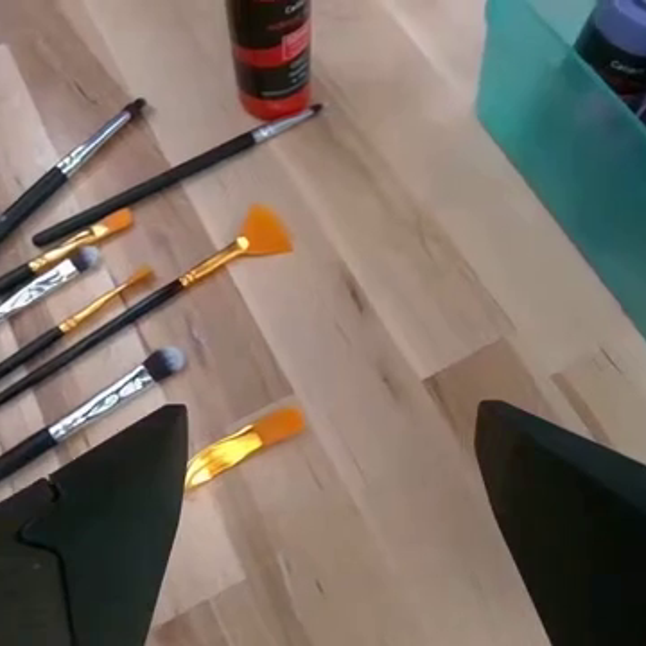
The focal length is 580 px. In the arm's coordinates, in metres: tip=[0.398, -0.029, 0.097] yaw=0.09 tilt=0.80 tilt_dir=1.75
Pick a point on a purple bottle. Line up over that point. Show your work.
Purple bottle: at (637, 34)
Spot straight below the gripper: (345, 501)
Gap right in the picture ≈ 0.099 m
Gap up in the picture ≈ 0.134 m
Picture right, in the arm's axes = (cos(yaw), sin(yaw)) = (cos(0.09), sin(0.09)) = (0.996, 0.090)
Picture up, in the arm's axes = (-sin(yaw), cos(yaw)) = (-0.090, 0.996)
Move = gap right · picture right + gap up · picture up = 0.099 · (0.996, 0.090) + 0.134 · (-0.090, 0.996) = (0.087, 0.142) m
Target = tip + move = (0.398, -0.029) + (0.087, 0.142) = (0.485, 0.113) m
Length of the move = √(0.087² + 0.142²) = 0.167 m
Already lined up (within 0.02 m)? 0.167 ≥ 0.02, so no
